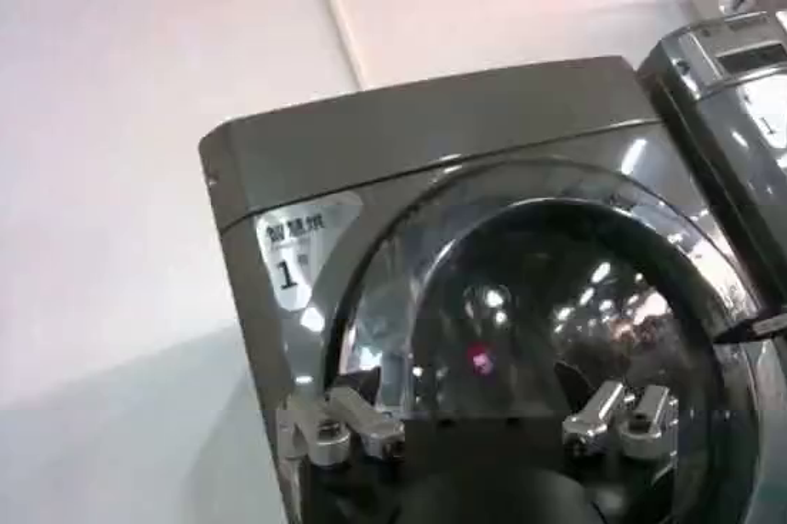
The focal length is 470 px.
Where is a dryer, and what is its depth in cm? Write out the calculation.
Pixel: (489, 286)
Endpoints: (256, 382), (746, 280)
Size in the image = sqrt((746 - 256)^2 + (382 - 280)^2) = 501 px
Real size ≈ 59.5 cm
Distance = focal length * real size / size in the image = 470 * 59.5 / 501 = 55.8 cm
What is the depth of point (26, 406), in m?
1.053
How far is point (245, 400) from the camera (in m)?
1.160
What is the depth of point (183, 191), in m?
1.305
